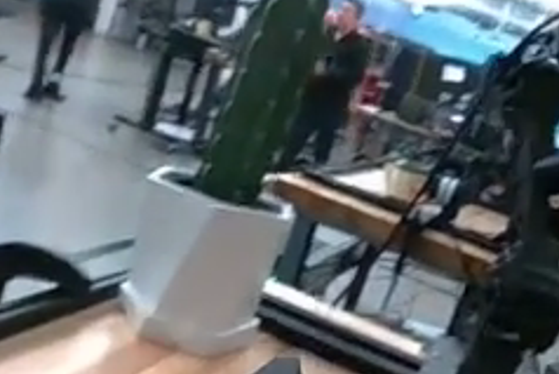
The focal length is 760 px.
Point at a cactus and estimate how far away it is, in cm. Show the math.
Pixel: (287, 22)
Endpoints: (238, 60), (301, 87)
Span in the image = √((301 - 238)² + (87 - 60)²) = 69 px
True span ≈ 5.9 cm
Distance from the camera = focal length × true span / span in the image = 760 × 5.9 / 69 = 65.0 cm
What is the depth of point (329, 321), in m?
0.858
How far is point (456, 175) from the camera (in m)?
1.757
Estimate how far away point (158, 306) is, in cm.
68.5
